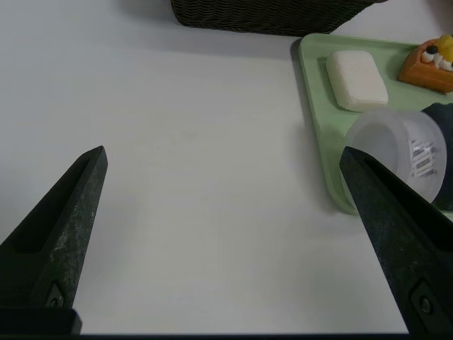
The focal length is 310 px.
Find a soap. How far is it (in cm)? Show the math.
Pixel: (359, 90)
Edges: (332, 87), (379, 73)
Apparent span = sqrt((379 - 332)^2 + (87 - 73)^2) = 49 px
Real span: about 6.1 cm
Distance from the camera = focal length * real span / apparent span = 310 * 6.1 / 49 = 38.6 cm
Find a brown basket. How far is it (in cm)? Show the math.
Pixel: (277, 12)
Edges: (174, 13), (357, 13)
Apparent span = 357 - 174 = 183 px
Real span: about 23.3 cm
Distance from the camera = focal length * real span / apparent span = 310 * 23.3 / 183 = 39.5 cm
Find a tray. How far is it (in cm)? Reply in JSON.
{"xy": [411, 97], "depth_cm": 42.2}
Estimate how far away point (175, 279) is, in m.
0.292
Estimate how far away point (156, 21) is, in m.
0.425
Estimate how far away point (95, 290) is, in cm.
27.9
